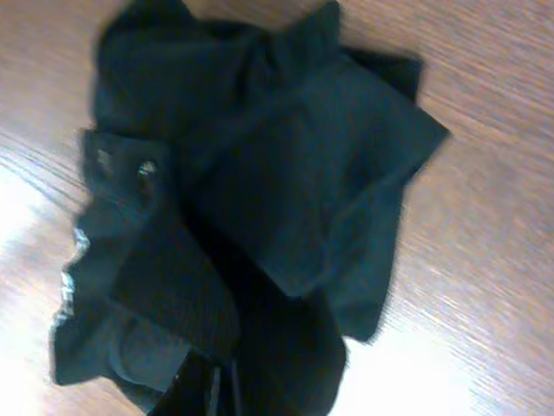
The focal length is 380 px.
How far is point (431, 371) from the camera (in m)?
0.233
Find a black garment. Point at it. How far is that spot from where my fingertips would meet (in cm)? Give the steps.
Where the fingertips would meet: at (223, 344), depth ≈ 9.5 cm
Black garment: at (262, 140), depth ≈ 23.6 cm
Ahead = object depth - fingertip depth = 23.6 - 9.5 = 14.1 cm
Right of the fingertips ≈ 2.4 cm
Down from the fingertips ≈ -7.6 cm
Straight-line distance = sqrt(ahead^2 + right^2 + down^2) = sqrt(14.1^2 + 2.4^2 + (-7.6)^2) = 16.2 cm
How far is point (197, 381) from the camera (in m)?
0.063
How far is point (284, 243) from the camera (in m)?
0.234
